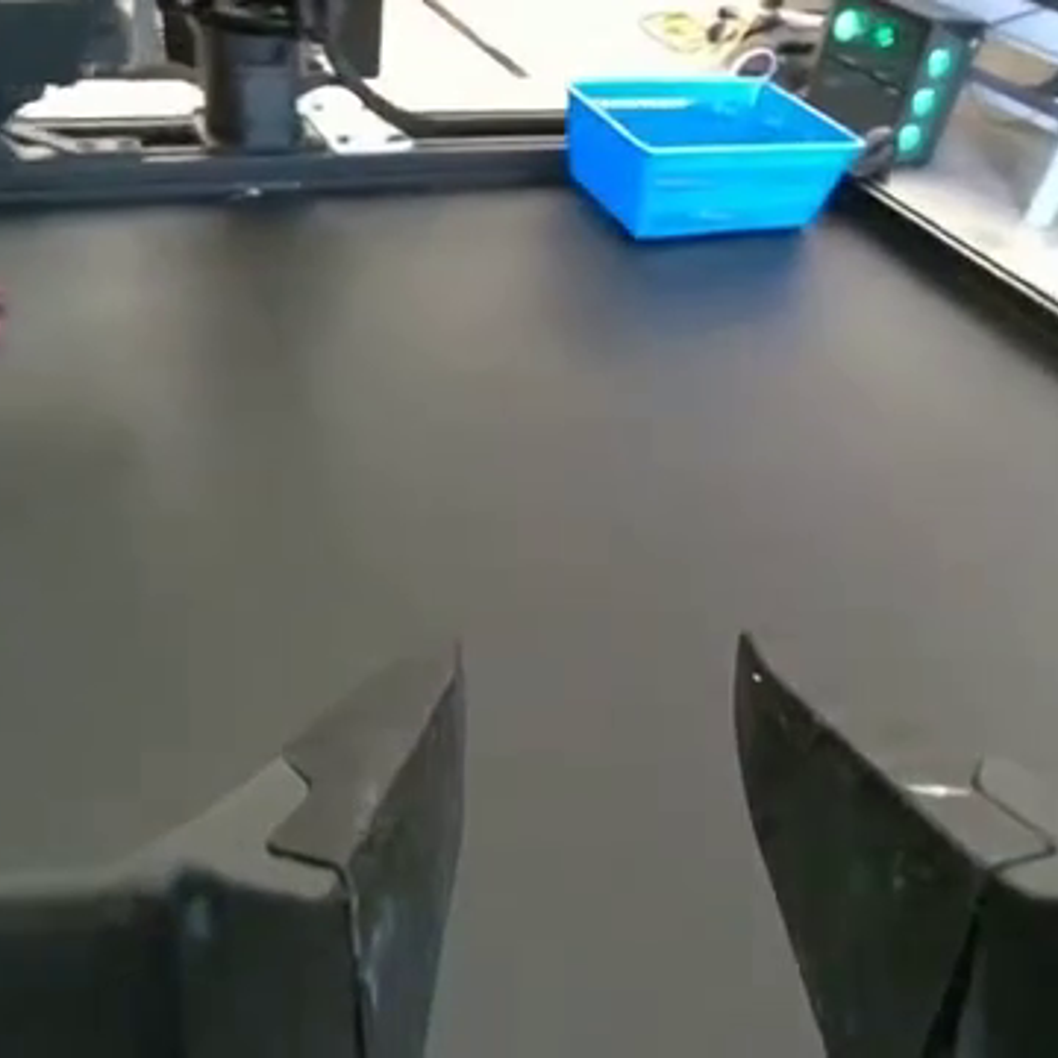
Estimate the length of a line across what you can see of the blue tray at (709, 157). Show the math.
Real size ~ 16.6 cm
Opposite edges: (571, 161), (859, 152)
Apparent size = sqrt((859 - 571)**2 + (161 - 152)**2) = 288 px
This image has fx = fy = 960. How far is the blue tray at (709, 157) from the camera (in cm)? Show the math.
Distance from the camera = focal length * real size / apparent size = 960 * 16.6 / 288 = 55.3 cm
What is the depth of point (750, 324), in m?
0.49
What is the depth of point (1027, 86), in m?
3.12
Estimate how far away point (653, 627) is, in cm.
31.7
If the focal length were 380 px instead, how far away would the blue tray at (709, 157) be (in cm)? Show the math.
Distance from the camera = focal length * real size / apparent size = 380 * 16.6 / 288 = 21.9 cm
